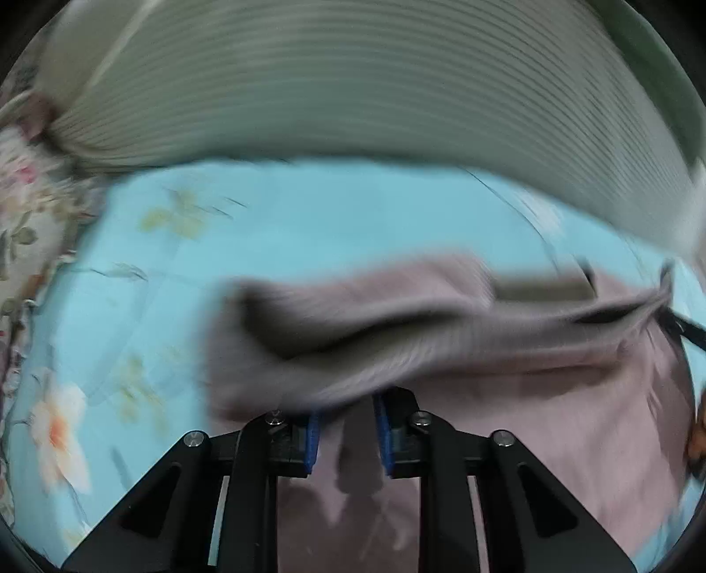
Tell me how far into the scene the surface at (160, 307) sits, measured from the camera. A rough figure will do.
148mm
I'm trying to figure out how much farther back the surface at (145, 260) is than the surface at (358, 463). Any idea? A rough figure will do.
51mm
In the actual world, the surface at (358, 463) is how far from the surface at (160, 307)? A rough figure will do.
150mm
